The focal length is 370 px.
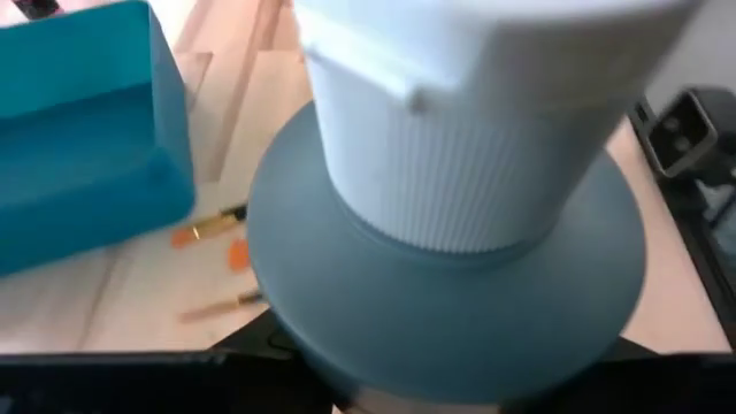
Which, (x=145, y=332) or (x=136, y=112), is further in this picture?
(x=136, y=112)

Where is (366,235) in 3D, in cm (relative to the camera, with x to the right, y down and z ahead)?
(-0.1, 0.4, 6.0)

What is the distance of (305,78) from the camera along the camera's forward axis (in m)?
0.339

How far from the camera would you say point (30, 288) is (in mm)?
243

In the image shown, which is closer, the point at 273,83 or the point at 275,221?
the point at 275,221

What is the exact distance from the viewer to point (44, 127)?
323 millimetres

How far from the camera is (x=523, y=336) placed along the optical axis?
0.055 meters

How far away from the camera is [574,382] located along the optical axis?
5.4 centimetres

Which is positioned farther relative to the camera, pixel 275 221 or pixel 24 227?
pixel 24 227

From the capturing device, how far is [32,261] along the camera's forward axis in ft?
0.796

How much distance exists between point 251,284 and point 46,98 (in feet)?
0.898

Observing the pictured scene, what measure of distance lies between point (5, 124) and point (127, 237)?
193 millimetres

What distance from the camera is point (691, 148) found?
0.228m

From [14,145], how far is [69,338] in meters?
0.199

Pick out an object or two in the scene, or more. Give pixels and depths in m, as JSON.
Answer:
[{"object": "shoulder", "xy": [344, 357], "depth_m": 0.053}, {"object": "white ribbed cap", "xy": [443, 173], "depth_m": 0.046}]

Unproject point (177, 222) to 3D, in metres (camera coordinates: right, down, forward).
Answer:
(-0.137, 0.009, 0.263)

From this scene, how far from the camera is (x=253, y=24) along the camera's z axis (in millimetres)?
386

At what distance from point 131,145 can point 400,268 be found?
327 mm
